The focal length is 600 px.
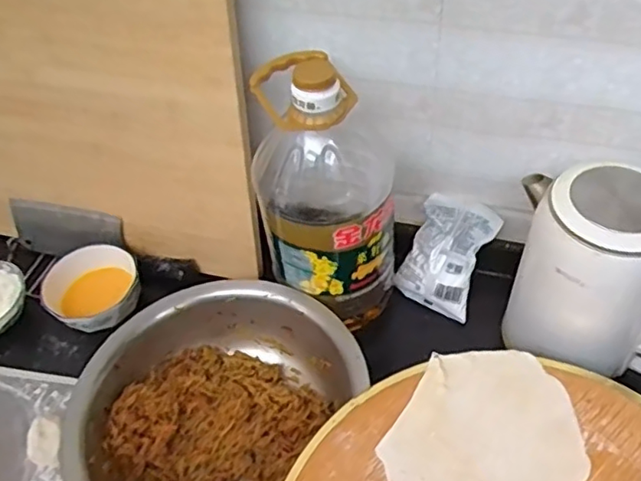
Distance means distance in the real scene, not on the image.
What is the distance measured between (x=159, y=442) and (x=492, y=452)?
0.364 meters

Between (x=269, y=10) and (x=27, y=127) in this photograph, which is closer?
(x=269, y=10)

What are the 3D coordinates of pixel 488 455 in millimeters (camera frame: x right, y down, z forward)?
(160, 205, 562)

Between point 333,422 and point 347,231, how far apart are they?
0.196 metres

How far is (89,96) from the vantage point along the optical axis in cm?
78.2

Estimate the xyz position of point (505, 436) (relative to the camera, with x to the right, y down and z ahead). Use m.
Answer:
(0.180, 0.190, 0.572)

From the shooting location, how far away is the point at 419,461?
568 millimetres

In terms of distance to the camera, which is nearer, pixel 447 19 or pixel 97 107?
pixel 447 19

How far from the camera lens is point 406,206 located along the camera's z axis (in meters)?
0.811

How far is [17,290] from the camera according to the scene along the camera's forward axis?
854mm

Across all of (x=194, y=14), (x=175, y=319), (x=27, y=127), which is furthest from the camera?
(x=27, y=127)

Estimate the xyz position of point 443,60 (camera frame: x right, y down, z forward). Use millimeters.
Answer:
(131, -192, 633)

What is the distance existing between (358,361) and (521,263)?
0.221 metres

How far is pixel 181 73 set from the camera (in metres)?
0.697

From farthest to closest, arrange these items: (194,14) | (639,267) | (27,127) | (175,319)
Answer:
(27,127) > (175,319) > (194,14) > (639,267)

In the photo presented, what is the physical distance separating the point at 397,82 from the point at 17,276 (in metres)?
0.589

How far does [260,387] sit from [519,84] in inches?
17.97

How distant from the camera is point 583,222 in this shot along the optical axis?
0.570 meters

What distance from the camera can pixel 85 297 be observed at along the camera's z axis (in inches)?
33.30

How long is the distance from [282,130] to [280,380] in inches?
12.48

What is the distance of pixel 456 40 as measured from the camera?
24.09 inches

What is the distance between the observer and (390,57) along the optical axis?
65.3 cm
